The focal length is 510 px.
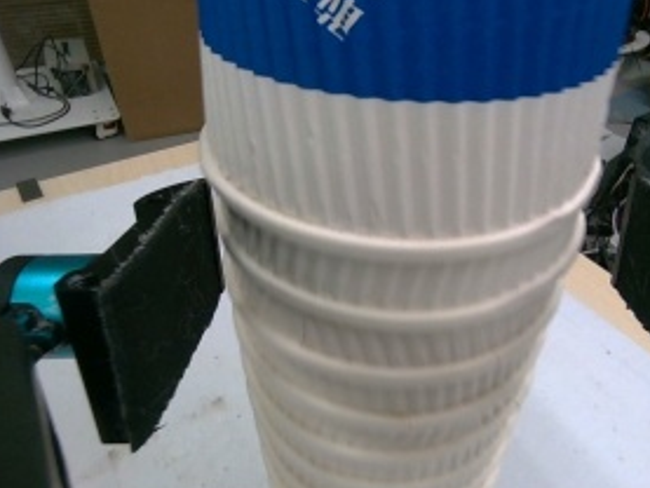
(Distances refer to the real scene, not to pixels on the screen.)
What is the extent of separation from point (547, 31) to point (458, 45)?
1.2 centimetres

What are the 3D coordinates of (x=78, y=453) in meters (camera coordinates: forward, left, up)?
(0.337, 0.153, -0.131)

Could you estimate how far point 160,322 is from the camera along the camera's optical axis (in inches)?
3.32

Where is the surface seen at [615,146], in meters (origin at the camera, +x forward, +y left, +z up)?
(1.606, -0.973, 0.326)

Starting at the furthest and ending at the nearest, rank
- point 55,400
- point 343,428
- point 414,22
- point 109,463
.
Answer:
point 55,400
point 109,463
point 343,428
point 414,22

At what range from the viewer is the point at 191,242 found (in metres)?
0.094

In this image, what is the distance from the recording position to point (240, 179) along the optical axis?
2.87 inches

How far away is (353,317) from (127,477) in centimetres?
30.8

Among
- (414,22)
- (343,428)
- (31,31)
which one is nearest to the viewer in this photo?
(414,22)

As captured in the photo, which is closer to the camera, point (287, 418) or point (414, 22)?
point (414, 22)

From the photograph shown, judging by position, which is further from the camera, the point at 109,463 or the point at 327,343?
the point at 109,463

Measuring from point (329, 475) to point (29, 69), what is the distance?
281.7 cm

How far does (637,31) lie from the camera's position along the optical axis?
2.719 m

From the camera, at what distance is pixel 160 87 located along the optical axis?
1.968m

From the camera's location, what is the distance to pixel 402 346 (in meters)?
0.076

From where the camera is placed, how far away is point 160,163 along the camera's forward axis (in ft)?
2.092

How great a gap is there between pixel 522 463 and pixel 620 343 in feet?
0.469

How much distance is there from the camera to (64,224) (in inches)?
20.74

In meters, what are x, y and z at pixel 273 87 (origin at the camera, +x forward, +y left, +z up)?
(0.064, 0.006, 0.019)

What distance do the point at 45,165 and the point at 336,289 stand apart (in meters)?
2.247

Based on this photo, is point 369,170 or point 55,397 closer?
point 369,170

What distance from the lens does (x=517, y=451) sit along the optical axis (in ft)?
1.054

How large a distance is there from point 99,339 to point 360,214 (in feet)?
0.128
